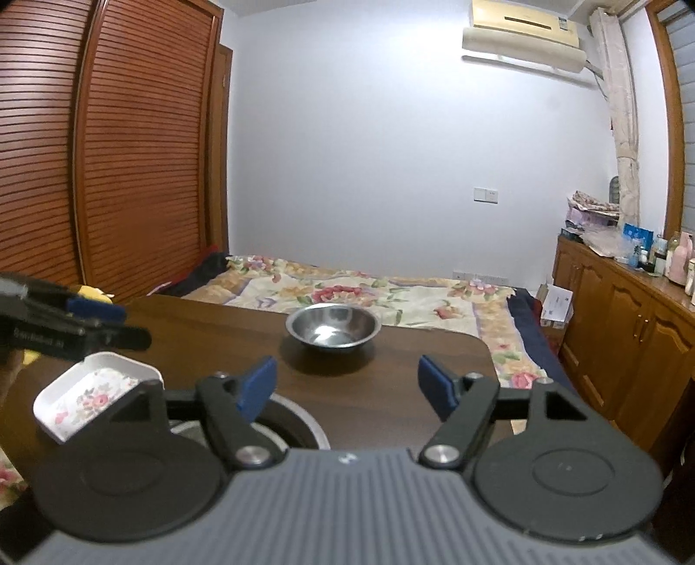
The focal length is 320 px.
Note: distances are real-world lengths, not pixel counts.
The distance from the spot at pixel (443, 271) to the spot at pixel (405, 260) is 0.28 m.
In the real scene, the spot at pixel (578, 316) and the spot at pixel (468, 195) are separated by 1.06 m, point to point.
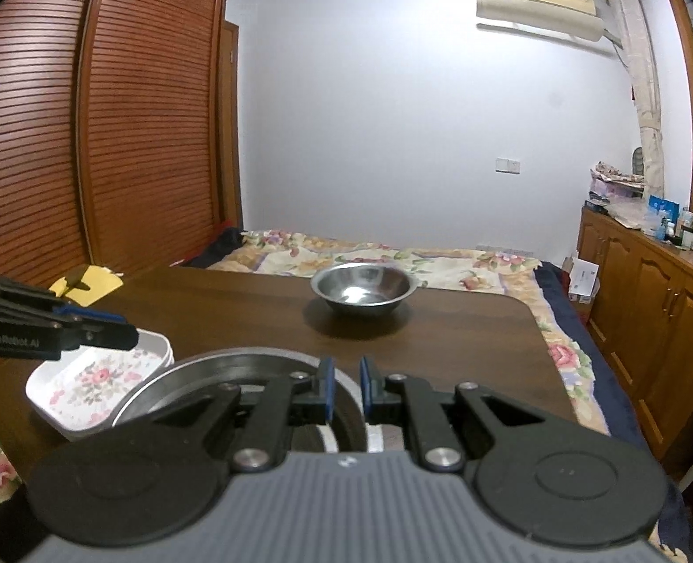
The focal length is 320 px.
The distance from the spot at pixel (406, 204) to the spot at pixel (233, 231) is 1.18 m.
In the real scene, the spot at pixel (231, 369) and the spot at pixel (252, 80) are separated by 2.50 m, point to point.
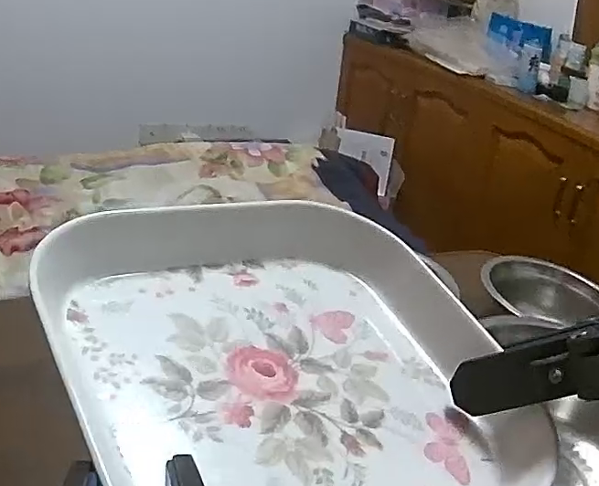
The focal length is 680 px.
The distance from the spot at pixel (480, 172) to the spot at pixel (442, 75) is 0.33 m.
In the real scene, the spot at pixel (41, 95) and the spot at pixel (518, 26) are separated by 1.54 m, point to point.
